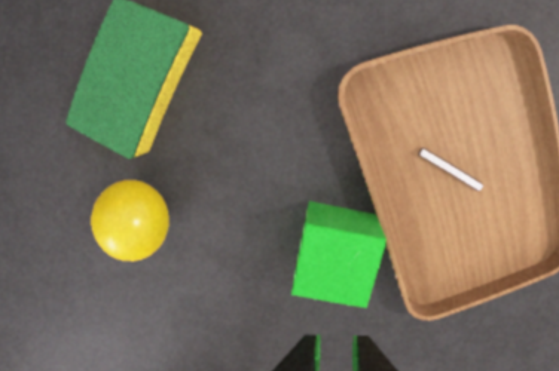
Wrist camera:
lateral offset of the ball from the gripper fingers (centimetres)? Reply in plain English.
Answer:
13.1 centimeters to the left, roughly.
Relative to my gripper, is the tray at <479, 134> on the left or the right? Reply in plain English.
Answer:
Looks like right.
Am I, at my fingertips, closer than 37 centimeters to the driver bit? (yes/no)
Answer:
yes
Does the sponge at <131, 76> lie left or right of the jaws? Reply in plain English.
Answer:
Left, judging by the image.
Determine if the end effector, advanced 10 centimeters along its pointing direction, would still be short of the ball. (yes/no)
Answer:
no
